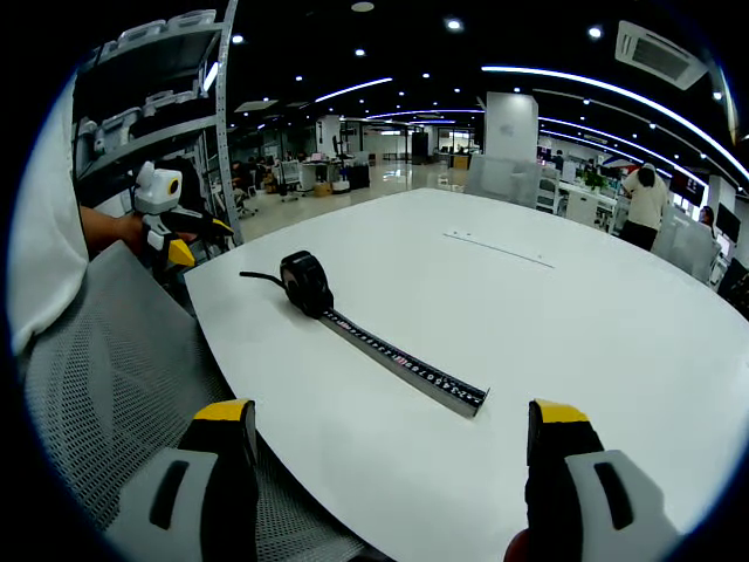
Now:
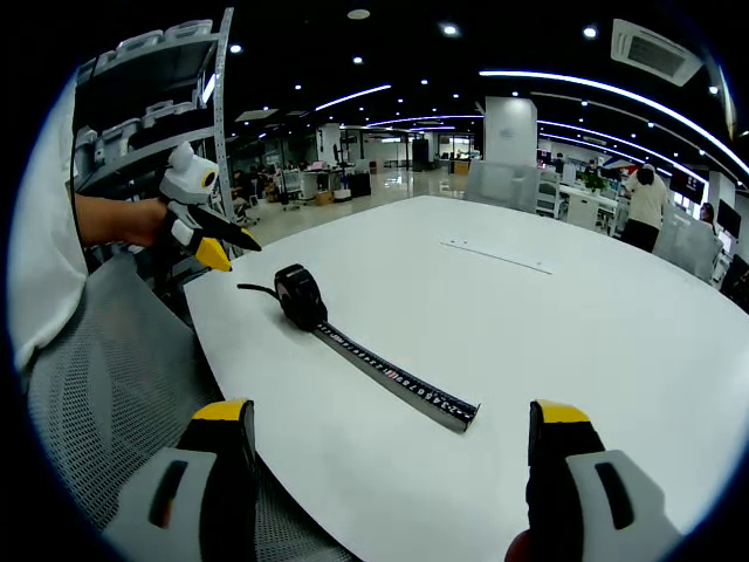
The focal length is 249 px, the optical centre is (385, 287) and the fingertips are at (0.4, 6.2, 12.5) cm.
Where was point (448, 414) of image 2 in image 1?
[459, 398]
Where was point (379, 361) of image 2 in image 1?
[388, 347]
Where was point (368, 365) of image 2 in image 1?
[376, 352]
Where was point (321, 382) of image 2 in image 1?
[328, 368]
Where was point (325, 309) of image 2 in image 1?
[332, 296]
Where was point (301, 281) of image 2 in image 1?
[308, 267]
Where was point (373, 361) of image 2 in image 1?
[382, 347]
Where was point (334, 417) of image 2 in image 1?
[342, 403]
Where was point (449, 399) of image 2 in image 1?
[459, 385]
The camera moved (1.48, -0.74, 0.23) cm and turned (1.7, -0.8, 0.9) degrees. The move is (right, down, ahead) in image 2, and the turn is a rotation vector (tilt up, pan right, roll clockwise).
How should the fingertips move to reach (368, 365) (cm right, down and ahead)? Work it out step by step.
Same point in image 1: (376, 352)
Lens distortion: small
With the camera's turn undone = (376, 352) rotated by (-1.7, 0.8, -0.9) degrees = (381, 360)
Parallax in x = 381 - 368 = 13 px
Pixels from centre = 381 - 385 = -4 px
Depth = (focal length × move right - pixels from centre × move ahead) / parallax = (249 × 1.48 - (-4) × 0.23) / 13 = (368.52 - (-0.92)) / 13 = 369.44 / 13 = 28.4 cm
Right of the camera ≈ -2.0 cm
Down from the camera ≈ 9.3 cm
From the fingertips = (right, down, depth) - fingertips = (-2.0, 9.3, 28.4) - (0.4, 6.2, 12.5) = (-2.4, 3.1, 15.9) cm
Between the fingers? no
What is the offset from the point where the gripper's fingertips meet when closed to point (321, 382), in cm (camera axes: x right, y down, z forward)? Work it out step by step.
Same point in image 1: (328, 368)
Lens distortion: too large to triangulate
Depth by eye ≈ 27.0 cm
Right of the camera ≈ -7.5 cm
Down from the camera ≈ 11.1 cm
From the fingertips = (right, down, depth) - fingertips = (-7.5, 11.1, 27.0) - (0.4, 6.2, 12.5) = (-7.9, 4.9, 14.5) cm
Between the fingers? no
